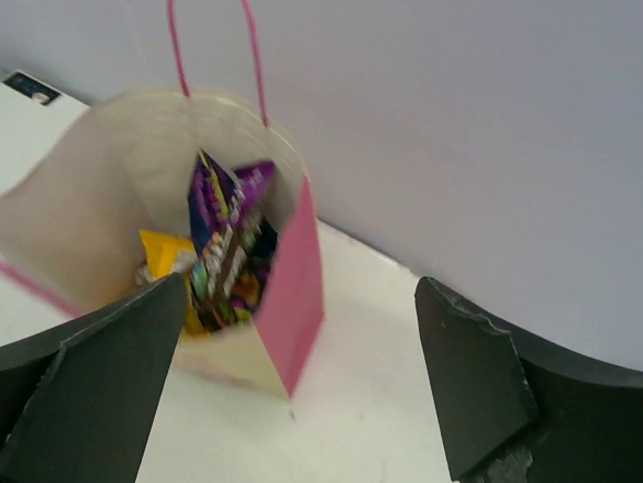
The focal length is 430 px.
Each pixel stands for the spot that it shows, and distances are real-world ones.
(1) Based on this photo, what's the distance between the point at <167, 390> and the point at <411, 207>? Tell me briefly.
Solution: About 13.0 inches.
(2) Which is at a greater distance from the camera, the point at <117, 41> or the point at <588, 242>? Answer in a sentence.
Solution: My answer is the point at <117, 41>.
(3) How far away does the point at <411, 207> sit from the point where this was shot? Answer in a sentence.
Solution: I'd say 18.3 inches.
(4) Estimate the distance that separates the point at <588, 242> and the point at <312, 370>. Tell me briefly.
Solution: 11.8 inches
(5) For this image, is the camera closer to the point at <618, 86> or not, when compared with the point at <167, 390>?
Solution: yes
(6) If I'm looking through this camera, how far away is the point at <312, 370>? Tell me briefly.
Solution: 18.9 inches, roughly.
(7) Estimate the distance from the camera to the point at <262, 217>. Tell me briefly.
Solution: Maybe 15.1 inches.
